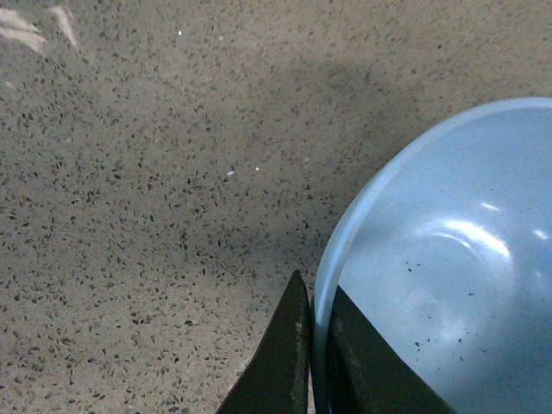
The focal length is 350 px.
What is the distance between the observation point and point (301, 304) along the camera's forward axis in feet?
0.265

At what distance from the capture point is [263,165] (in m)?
0.166

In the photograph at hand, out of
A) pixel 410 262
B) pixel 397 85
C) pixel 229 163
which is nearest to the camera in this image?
pixel 410 262

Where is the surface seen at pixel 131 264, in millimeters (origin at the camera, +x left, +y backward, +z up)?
(62, -147, -22)

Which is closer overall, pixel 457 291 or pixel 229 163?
pixel 457 291

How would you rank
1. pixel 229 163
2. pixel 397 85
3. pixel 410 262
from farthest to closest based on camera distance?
pixel 397 85
pixel 229 163
pixel 410 262

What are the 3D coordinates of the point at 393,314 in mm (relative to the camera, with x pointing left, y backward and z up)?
(-45, -131, -39)

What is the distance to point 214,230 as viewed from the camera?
0.156m

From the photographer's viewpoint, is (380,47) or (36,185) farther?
(380,47)

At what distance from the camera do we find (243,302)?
0.503 ft

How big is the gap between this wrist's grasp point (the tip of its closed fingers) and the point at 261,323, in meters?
0.061

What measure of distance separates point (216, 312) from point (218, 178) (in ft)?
0.199

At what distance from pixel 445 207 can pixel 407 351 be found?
57 millimetres

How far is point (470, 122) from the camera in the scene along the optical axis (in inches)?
3.38

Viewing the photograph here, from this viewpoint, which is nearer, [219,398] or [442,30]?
[219,398]

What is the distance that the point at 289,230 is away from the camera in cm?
16.3

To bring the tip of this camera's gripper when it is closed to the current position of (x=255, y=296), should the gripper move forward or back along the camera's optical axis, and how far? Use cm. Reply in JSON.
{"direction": "forward", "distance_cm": 5.3}

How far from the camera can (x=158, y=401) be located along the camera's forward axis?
140mm

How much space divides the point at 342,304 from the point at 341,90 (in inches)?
5.20

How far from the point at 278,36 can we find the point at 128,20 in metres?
0.073

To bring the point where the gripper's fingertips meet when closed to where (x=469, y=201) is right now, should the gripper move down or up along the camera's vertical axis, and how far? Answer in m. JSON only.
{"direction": "up", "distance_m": 0.025}

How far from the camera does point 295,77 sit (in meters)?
0.177

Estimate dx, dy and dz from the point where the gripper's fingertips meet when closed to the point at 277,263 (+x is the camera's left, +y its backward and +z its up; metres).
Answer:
(0.008, -0.058, -0.002)

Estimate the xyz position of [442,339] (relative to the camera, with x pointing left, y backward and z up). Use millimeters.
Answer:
(-65, -133, -50)

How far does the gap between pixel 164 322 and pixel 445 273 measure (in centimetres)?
11.7

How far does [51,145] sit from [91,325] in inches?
3.11

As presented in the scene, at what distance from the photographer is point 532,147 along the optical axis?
0.108 meters
